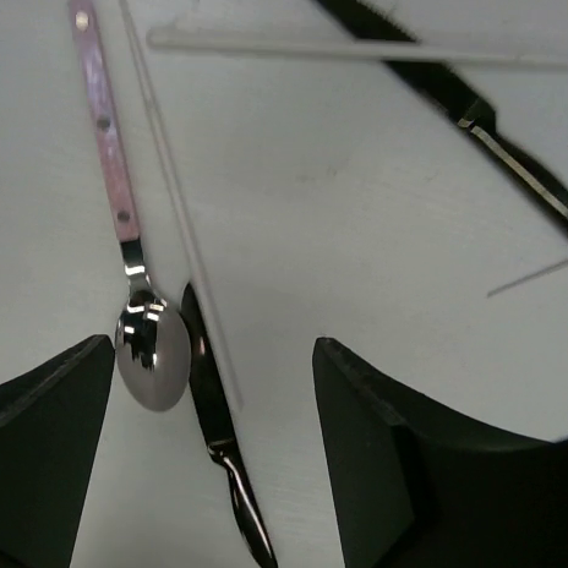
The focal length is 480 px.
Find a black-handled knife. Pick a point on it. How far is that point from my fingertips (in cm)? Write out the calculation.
Where the fingertips would meet: pixel (211, 346), depth ~ 14.9 cm
Black-handled knife: pixel (211, 403), depth ~ 28.8 cm
Ahead = object depth - fingertip depth = 28.8 - 14.9 = 13.9 cm
Right of the fingertips ~ -0.5 cm
Down from the fingertips ~ 5.0 cm
Straight-line distance = sqrt(ahead**2 + right**2 + down**2) = sqrt(13.9**2 + (-0.5)**2 + 5.0**2) = 14.8 cm
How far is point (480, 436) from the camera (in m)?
0.072
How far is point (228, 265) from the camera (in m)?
0.267
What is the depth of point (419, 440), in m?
0.069
